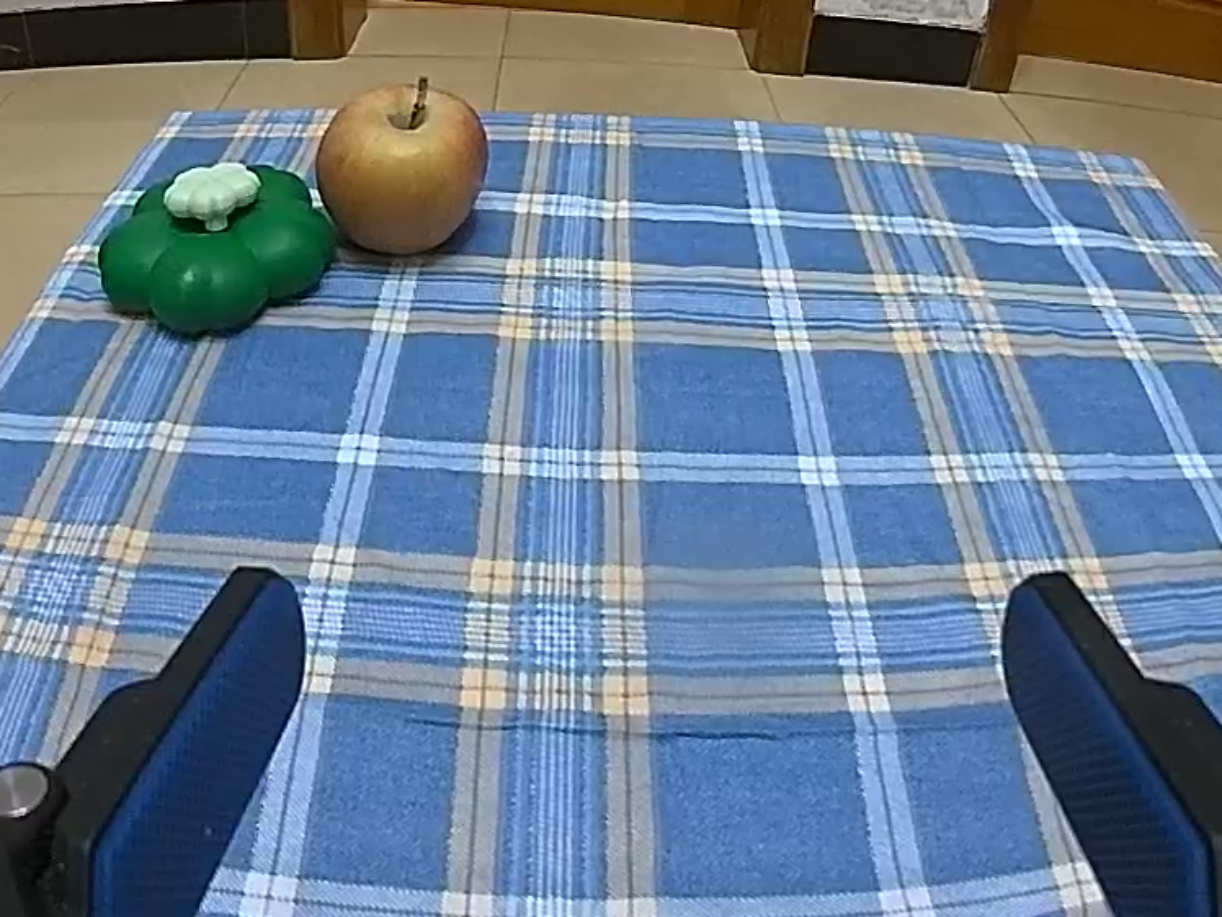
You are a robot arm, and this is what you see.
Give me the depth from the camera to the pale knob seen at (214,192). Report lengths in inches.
That's 14.1 in.
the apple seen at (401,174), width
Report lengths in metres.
About 0.068 m.
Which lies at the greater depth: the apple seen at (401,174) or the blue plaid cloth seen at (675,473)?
That would be the apple.
